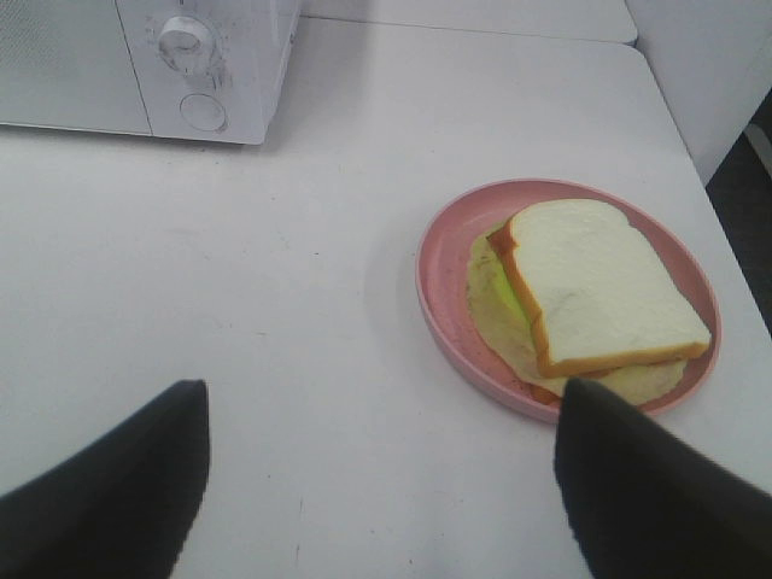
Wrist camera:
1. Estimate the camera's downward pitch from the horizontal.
53°
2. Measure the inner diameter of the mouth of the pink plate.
0.195 m
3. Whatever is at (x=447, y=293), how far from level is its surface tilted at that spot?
4°
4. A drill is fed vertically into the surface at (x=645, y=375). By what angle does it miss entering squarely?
29°
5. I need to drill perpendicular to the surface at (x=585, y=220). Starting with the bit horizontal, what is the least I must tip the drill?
88°
